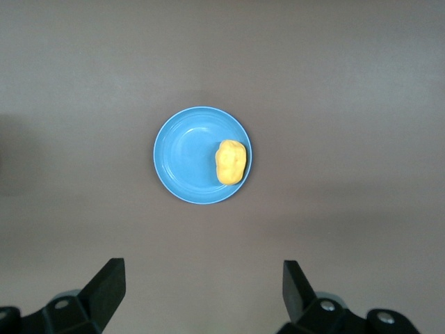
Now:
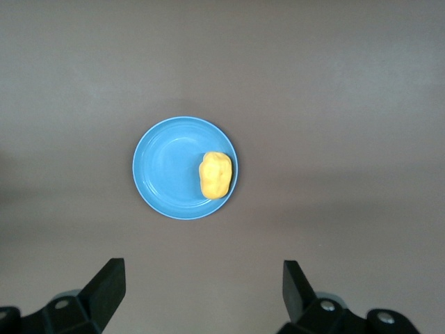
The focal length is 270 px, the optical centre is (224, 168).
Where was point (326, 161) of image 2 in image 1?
[336, 151]
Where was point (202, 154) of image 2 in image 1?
[218, 142]
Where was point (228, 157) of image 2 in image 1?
[243, 145]
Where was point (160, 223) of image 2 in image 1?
[177, 207]
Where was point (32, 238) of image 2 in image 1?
[58, 218]
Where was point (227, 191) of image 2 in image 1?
[241, 177]
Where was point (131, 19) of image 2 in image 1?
[156, 15]
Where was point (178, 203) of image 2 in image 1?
[194, 188]
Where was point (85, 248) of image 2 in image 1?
[106, 230]
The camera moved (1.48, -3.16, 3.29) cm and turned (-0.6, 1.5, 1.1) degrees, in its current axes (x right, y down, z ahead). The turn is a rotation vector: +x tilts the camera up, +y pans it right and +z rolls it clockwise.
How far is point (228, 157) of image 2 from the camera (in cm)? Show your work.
Same point in image 1: (243, 145)
Lens distortion: small
With the camera's turn undone = (243, 145) rotated by (0.6, -1.5, -1.1) degrees = (235, 142)
Disparity in y = 142 - 157 = -15 px
Pixels from centre = 142 - 168 = -26 px
Depth = (focal length * move down - pixels from centre * move ahead) / disparity = (270 * (-3.16) - (-26) * 3.29) / (-15) = (-853.2 - (-85.54)) / (-15) = -767.66 / (-15) = 51.2 cm
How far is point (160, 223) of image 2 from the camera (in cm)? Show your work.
Same point in image 1: (177, 207)
Lens distortion: small
With the camera's turn undone = (177, 207) rotated by (0.6, -1.5, -1.1) degrees = (170, 205)
Disparity in y = 205 - 223 = -18 px
Pixels from centre = 205 - 168 = 37 px
Depth = (focal length * move down - pixels from centre * move ahead) / disparity = (270 * (-3.16) - 37 * 3.29) / (-18) = (-853.2 - 121.73) / (-18) = -974.93 / (-18) = 54.2 cm
